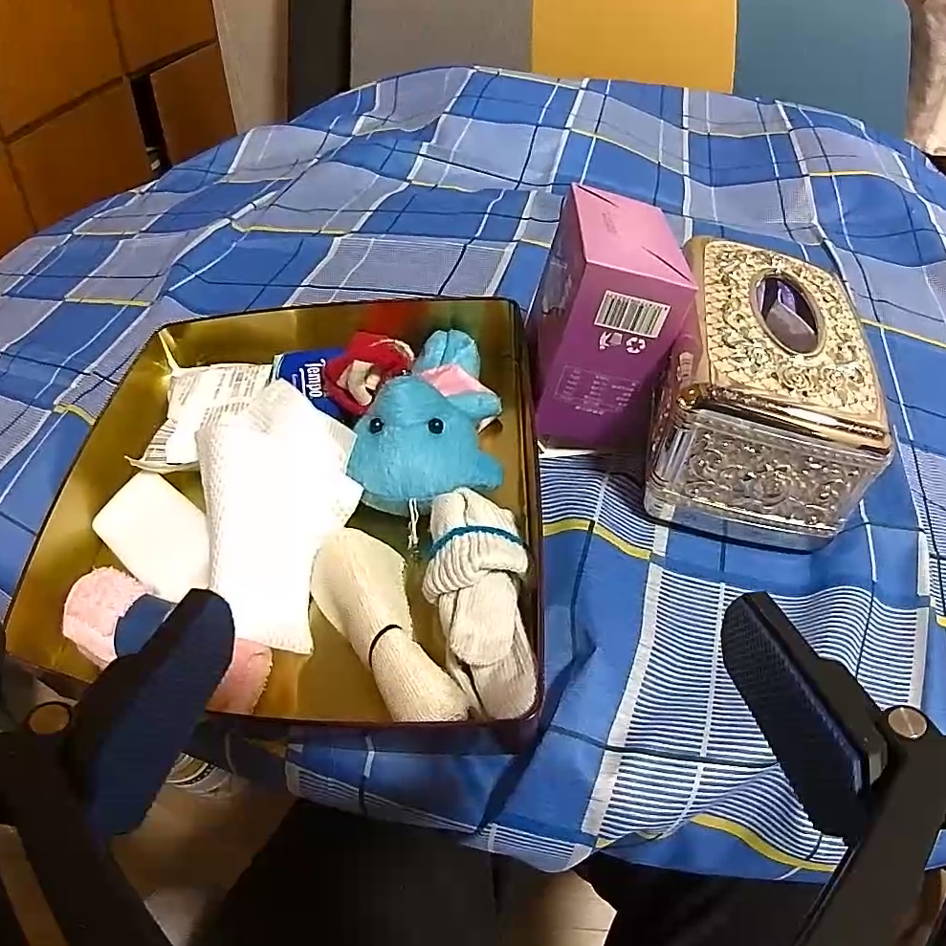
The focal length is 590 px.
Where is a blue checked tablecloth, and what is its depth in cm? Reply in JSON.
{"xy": [845, 601], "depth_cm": 25.8}
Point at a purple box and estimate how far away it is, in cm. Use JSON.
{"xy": [605, 323], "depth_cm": 28.8}
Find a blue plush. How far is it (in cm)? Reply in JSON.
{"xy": [424, 440], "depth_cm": 29.6}
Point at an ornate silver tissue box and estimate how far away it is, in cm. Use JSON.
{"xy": [758, 409], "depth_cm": 24.8}
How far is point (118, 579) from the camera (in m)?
0.265
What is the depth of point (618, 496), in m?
0.324
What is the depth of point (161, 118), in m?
1.108
